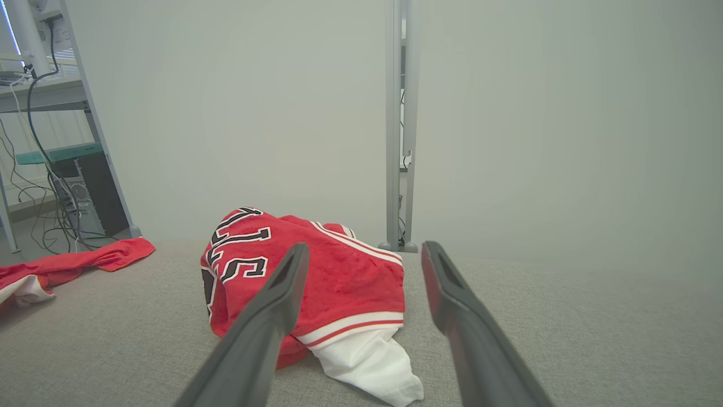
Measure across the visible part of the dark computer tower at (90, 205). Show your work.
Actual span ~ 44.3 cm
Edges: (74, 158), (100, 234)
Span in the image = sqrt((100 - 74)**2 + (234 - 158)**2) = 80 px
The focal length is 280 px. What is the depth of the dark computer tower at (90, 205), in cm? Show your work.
Distance from the camera = focal length * actual span / span in the image = 280 * 44.3 / 80 = 155.1 cm
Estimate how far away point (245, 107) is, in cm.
76.5
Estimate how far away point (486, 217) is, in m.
0.723
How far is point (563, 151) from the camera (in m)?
0.623
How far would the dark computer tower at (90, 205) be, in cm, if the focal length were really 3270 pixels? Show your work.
Distance from the camera = focal length * actual span / span in the image = 3270 * 44.3 / 80 = 1810.8 cm
